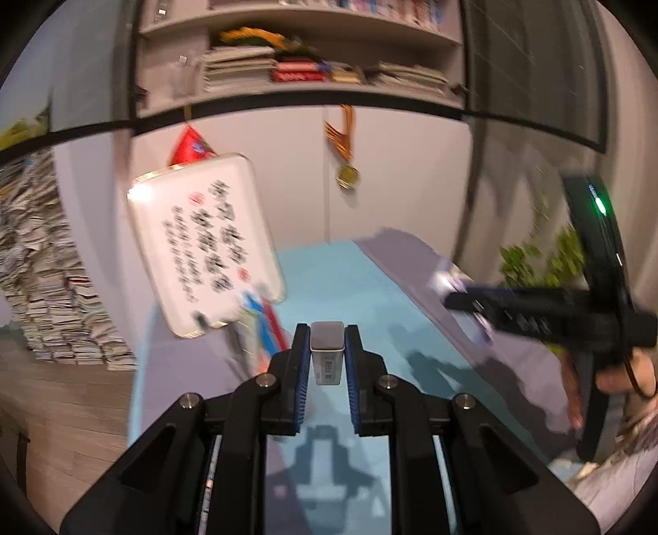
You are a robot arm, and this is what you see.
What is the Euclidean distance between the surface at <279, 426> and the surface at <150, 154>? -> I'd say 67.9 centimetres.
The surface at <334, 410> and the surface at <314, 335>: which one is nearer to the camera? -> It looks like the surface at <314, 335> is nearer.
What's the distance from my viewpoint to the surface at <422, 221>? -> It's 82.7 centimetres away.
